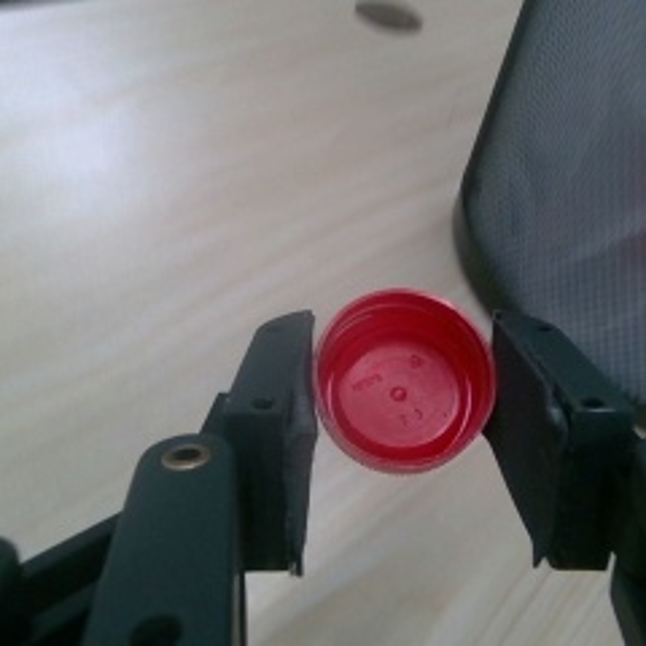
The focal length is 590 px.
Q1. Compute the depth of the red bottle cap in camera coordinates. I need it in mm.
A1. 95 mm.

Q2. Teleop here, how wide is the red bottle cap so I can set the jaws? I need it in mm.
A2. 28 mm.

